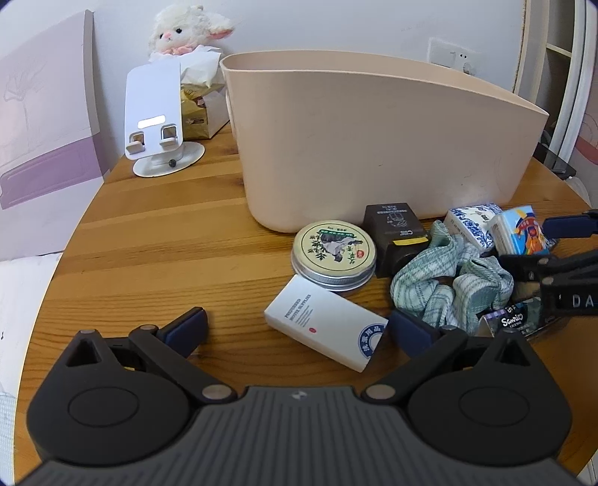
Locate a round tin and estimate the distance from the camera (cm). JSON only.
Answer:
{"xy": [333, 248], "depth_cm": 16.9}

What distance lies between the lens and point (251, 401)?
5.6 cm

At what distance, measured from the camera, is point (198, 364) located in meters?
0.134

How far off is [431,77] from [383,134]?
261 mm

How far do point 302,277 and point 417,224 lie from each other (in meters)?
0.083

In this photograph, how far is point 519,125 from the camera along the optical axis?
0.152m

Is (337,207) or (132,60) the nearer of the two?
(337,207)

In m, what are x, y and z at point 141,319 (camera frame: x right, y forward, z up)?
(-0.101, 0.153, -0.048)

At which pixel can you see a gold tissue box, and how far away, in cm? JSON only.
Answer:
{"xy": [202, 108], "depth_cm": 32.8}

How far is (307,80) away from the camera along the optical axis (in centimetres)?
11.9

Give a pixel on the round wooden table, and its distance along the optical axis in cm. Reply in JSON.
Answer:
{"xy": [156, 231], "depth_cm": 21.4}

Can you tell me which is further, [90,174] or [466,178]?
[90,174]

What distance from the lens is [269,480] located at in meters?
0.034

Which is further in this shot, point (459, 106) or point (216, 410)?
point (459, 106)

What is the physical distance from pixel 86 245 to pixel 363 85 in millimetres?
253

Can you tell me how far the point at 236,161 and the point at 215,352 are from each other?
0.737 ft

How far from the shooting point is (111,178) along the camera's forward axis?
28.8 cm

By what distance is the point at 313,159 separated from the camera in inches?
6.09

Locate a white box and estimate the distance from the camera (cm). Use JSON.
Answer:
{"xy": [325, 321], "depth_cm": 14.0}

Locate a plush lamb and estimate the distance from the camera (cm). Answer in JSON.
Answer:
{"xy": [183, 34], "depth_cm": 34.6}

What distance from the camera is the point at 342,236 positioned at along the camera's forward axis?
17.8 centimetres

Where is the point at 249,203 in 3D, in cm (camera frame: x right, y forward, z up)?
(-3.6, 19.8, 2.9)

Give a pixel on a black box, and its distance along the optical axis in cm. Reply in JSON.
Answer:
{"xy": [398, 231], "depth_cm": 16.5}
